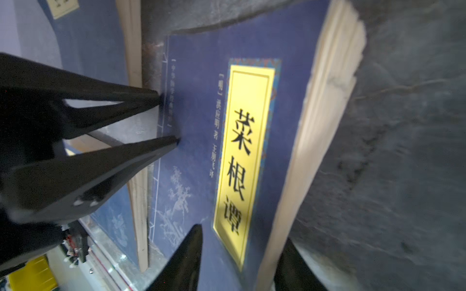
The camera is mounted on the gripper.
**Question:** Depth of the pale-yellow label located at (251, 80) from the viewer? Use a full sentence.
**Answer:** The camera depth at the pale-yellow label located at (251, 80) is 7.6 centimetres.

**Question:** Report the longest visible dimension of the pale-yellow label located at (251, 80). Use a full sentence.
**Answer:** Taking its longest dimension, the pale-yellow label located at (251, 80) measures about 9.9 centimetres.

